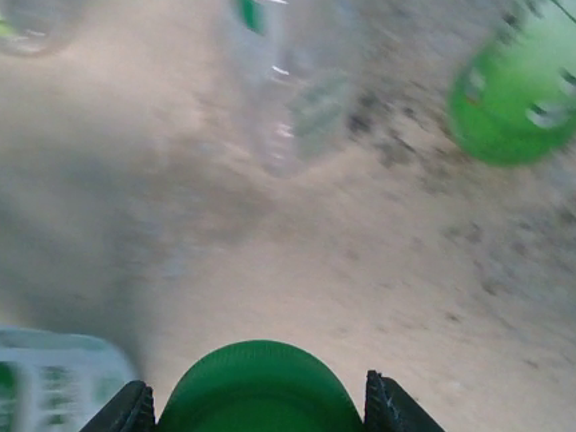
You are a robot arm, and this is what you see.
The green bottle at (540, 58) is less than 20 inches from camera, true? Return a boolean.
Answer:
True
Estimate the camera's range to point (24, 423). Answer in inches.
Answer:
About 6.2 inches.
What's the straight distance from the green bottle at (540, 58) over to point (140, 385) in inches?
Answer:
About 8.1 inches.
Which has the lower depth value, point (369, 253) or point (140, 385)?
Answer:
Point (140, 385).
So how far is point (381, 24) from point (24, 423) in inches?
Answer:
About 11.6 inches.
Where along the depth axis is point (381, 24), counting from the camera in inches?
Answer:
About 13.2 inches.
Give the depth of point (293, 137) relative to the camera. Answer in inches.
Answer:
About 10.1 inches.
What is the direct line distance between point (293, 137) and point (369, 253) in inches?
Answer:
About 3.2 inches.
